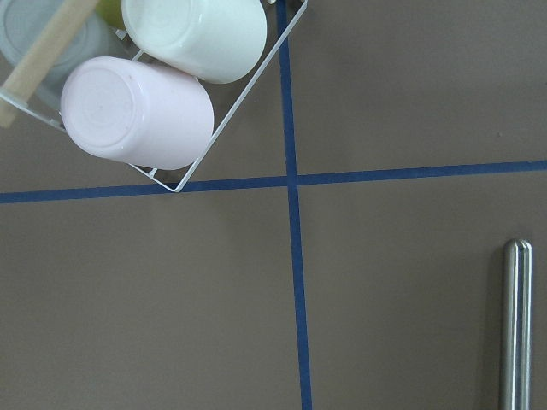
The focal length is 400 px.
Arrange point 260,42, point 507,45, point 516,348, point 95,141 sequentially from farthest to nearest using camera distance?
point 507,45 > point 516,348 > point 260,42 > point 95,141

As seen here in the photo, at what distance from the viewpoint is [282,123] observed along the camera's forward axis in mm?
386

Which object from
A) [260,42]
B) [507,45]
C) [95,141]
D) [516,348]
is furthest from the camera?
[507,45]

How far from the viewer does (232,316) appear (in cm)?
37.9

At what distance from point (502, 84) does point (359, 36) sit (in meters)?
0.149

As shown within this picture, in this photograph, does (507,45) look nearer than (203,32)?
No

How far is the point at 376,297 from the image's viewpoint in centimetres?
38.1

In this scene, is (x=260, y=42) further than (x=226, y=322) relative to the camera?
No

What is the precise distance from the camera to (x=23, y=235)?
378 mm

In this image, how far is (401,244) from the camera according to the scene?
1.257ft

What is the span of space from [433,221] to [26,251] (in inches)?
15.38

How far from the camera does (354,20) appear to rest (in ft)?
1.279

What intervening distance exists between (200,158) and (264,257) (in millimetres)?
113

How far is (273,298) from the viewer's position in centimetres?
38.0

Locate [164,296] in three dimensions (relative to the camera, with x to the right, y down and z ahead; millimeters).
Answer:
(-104, 85, 378)

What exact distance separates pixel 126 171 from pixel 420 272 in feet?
0.978

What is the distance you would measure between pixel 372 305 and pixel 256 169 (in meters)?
0.171

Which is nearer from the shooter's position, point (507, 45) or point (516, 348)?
point (516, 348)

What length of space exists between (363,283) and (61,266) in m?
0.288

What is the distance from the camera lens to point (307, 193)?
38.4 centimetres

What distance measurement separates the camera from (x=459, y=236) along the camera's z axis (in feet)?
1.261

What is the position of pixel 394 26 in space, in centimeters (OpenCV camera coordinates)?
(11.8, -17.8, 39.0)

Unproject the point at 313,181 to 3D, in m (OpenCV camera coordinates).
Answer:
(0.038, -0.025, 0.384)
